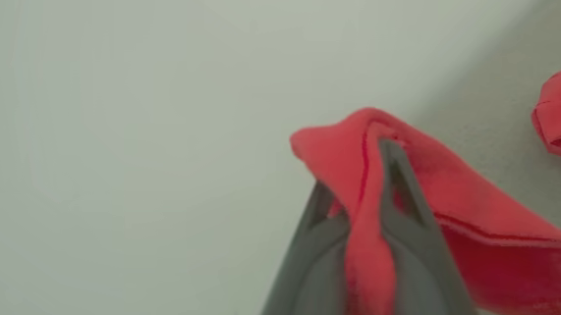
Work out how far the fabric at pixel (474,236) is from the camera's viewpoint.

13.6 cm

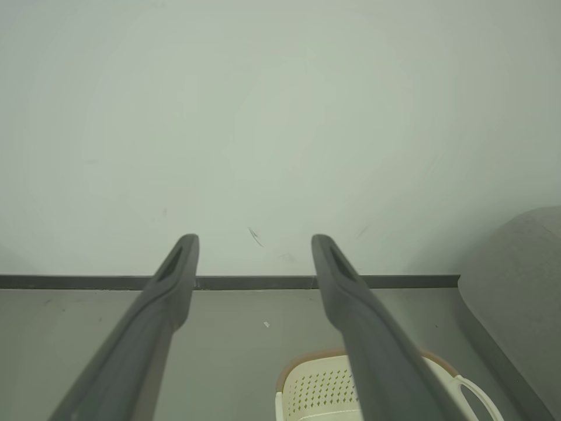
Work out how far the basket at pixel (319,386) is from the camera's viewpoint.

46.4 cm

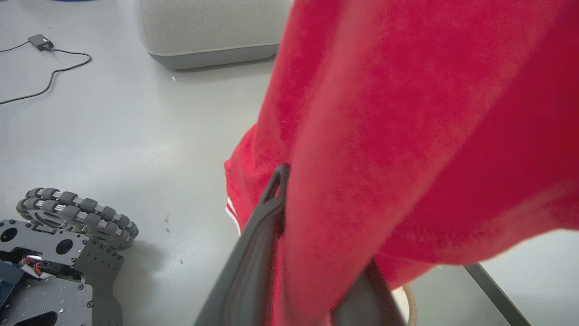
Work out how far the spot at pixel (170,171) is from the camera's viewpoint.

43.9 cm

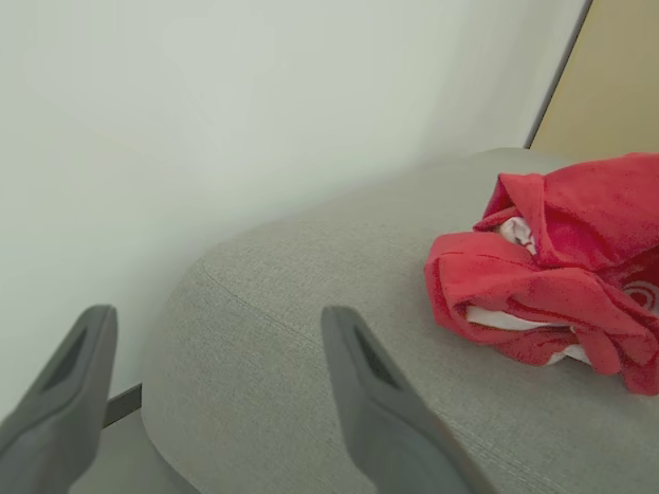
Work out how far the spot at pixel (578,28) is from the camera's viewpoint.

168.3 cm

